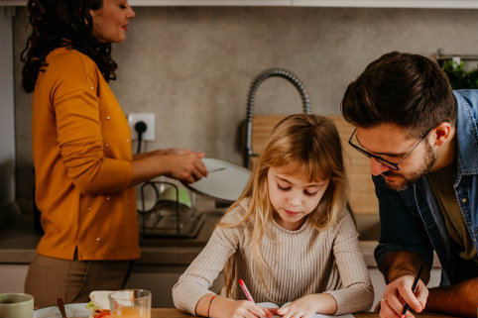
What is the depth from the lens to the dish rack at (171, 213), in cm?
225.6
